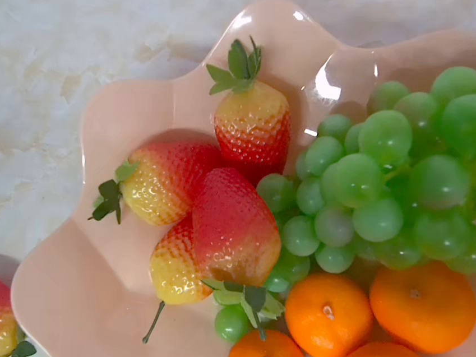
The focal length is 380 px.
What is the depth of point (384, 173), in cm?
14.0
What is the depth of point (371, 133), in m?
0.143
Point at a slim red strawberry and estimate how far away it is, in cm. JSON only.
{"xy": [236, 236], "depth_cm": 16.9}
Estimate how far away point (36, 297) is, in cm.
18.5
